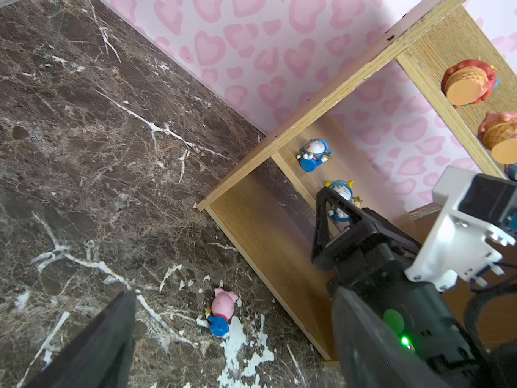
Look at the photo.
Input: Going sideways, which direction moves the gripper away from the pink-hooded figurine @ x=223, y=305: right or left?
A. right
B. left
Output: A
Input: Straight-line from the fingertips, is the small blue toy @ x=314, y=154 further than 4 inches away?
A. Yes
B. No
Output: A
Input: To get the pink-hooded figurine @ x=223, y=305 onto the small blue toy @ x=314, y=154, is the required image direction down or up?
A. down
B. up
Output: B
